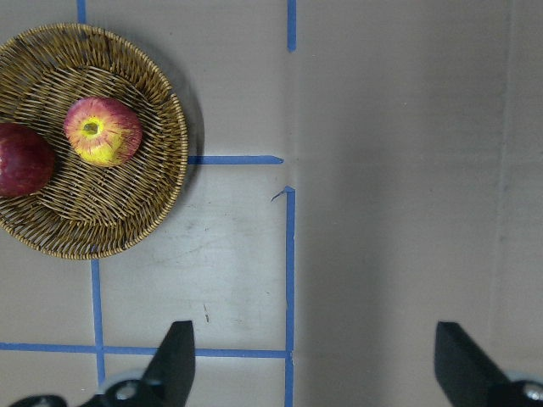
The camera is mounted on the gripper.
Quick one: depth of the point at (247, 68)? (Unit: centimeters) 43.9 centimeters
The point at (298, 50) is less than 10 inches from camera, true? Nope
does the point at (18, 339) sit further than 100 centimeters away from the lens Nope
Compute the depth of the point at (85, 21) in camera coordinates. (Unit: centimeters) 44.1 centimeters
